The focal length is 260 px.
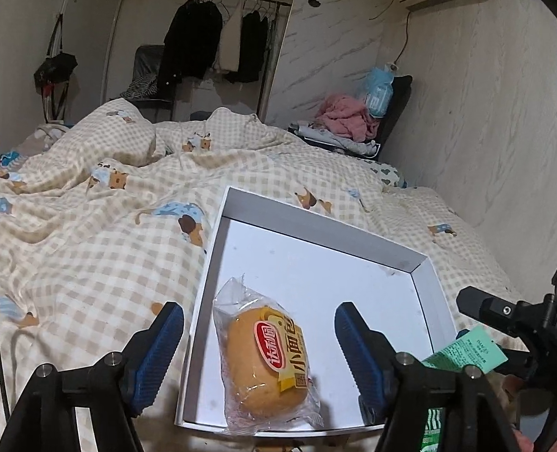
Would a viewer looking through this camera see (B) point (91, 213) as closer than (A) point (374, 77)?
Yes

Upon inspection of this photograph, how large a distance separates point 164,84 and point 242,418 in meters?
2.043

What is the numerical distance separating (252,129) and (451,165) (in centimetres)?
76.0

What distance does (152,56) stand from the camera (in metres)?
1.650

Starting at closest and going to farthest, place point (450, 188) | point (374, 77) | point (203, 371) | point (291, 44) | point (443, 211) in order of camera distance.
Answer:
point (203, 371) → point (443, 211) → point (450, 188) → point (374, 77) → point (291, 44)

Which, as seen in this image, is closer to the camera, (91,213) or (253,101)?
(91,213)

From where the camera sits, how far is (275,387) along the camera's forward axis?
0.111 m

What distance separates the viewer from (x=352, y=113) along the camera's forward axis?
1.144m

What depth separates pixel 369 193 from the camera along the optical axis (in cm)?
50.6

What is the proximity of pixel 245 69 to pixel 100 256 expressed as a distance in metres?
1.822

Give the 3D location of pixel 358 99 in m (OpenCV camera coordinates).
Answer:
(0.424, -0.657, 1.191)

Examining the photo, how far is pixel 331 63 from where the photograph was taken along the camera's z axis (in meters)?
1.500

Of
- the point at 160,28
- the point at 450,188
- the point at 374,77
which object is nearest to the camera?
the point at 450,188

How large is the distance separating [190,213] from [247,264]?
68 mm

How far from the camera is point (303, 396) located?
119 millimetres

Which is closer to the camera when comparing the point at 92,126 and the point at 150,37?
the point at 92,126

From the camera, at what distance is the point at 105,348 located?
11.0 cm

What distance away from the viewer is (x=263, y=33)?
4.877 feet

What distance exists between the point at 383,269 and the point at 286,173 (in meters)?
0.166

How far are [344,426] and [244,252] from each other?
170 millimetres

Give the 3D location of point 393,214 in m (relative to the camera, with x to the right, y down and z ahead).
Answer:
(0.241, -0.026, 0.510)

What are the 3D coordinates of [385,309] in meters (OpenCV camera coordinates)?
(0.114, 0.086, 0.248)

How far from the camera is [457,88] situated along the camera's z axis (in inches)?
30.29
